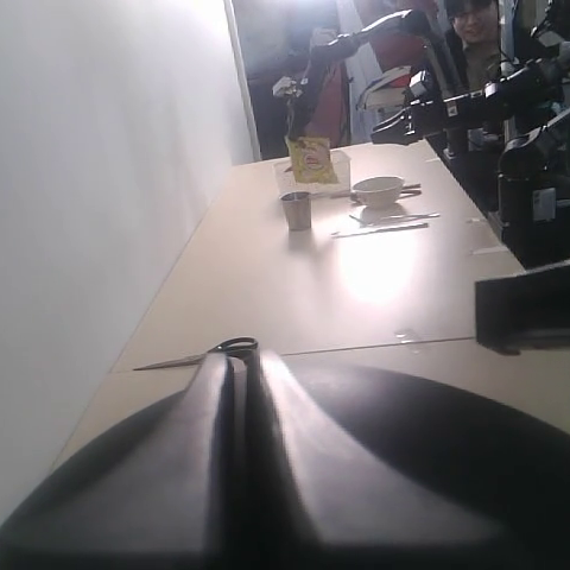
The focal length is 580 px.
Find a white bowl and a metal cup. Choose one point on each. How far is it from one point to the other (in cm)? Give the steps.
White bowl: pixel (377, 189), depth ≈ 138.1 cm
Metal cup: pixel (297, 211), depth ≈ 128.2 cm
Difference across the image ≈ 20.6 cm
Depth difference = 138.1 - 128.2 = 9.9 cm
Total distance = √(difference across the image² + depth difference²) = √(20.6² + 9.9²) = 22.9 cm
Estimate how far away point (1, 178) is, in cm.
64.1
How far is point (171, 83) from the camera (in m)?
1.24
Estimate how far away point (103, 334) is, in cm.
84.6
